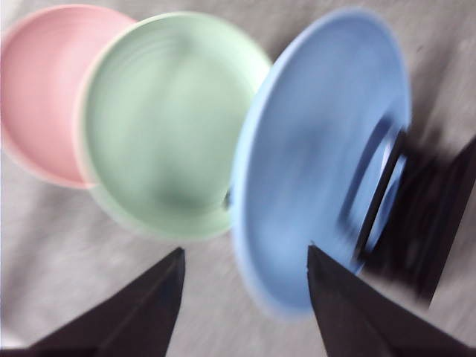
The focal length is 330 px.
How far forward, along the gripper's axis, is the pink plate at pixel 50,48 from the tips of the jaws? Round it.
around 31 cm

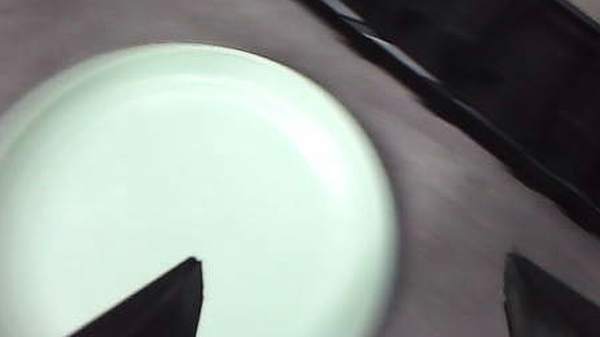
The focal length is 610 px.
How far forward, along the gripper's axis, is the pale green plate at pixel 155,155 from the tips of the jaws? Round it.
around 20 cm

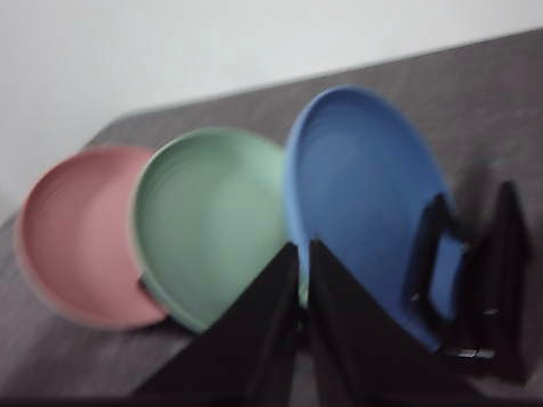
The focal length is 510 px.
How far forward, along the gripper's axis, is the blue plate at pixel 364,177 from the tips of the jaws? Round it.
around 22 cm

